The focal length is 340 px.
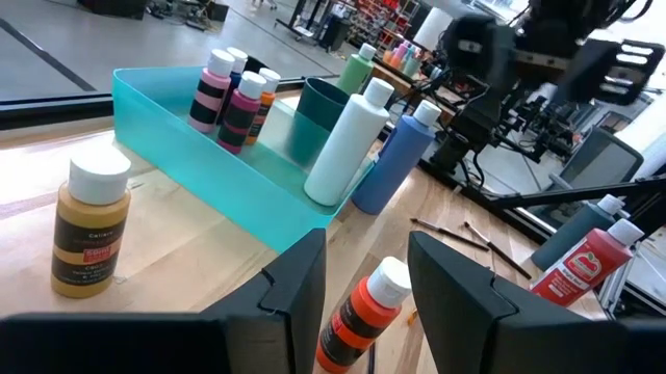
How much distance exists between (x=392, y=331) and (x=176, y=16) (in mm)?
3915

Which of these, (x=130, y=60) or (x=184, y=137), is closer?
(x=184, y=137)

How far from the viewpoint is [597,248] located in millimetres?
439

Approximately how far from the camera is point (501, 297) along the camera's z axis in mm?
63

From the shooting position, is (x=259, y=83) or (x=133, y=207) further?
(x=259, y=83)

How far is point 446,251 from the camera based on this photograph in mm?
85

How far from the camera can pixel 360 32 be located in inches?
136.10

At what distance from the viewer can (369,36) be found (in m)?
3.403

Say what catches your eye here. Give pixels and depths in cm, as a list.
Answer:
- ochre bottle (92,222): 18.9 cm
- small orange bottle (363,313): 23.0 cm
- tall white bottle (343,147): 39.2 cm

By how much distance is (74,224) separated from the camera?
187mm

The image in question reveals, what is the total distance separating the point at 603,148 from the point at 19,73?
3363 mm

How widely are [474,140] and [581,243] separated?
0.993 ft

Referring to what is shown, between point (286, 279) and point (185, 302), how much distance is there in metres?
0.213

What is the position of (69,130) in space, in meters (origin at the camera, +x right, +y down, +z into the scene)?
(-0.270, -0.061, 0.337)

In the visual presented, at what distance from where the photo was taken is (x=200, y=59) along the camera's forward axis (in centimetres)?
291.2

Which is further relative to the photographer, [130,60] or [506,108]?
[130,60]

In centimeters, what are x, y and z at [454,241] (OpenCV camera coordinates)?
(19.4, 8.4, 55.1)

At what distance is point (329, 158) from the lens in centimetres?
40.2
